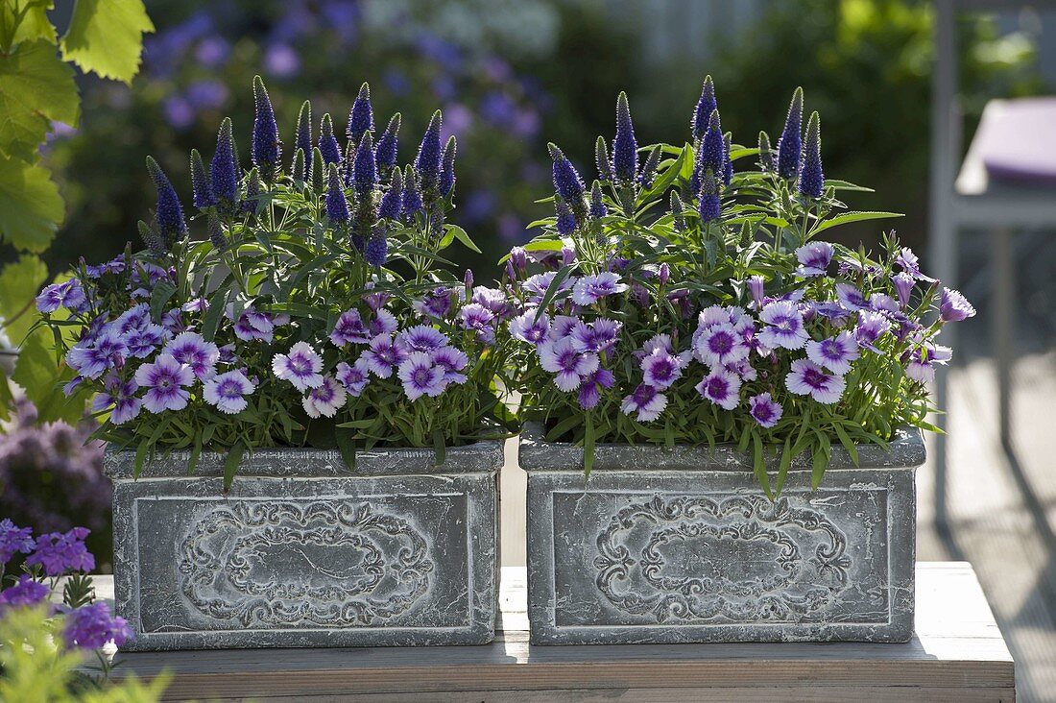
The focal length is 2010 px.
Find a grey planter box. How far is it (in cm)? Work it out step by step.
Pixel: (717, 545)
Opposite edges: (530, 543), (914, 548)
Size in the image = √((914 - 530)² + (548 - 543)²) = 384 px
Real size ≈ 28.3 cm
Depth = focal length × real size / size in the image = 2010 × 28.3 / 384 = 148.1 cm
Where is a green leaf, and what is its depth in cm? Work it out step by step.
Pixel: (852, 219)
Opposite edges: (810, 230), (900, 212)
Size in the image = √((900 - 810)² + (230 - 212)²) = 92 px
Real size ≈ 6.8 cm
Depth = focal length × real size / size in the image = 2010 × 6.8 / 92 = 148.6 cm
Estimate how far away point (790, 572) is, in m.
1.49
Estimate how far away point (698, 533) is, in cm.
148.3
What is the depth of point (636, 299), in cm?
149.9
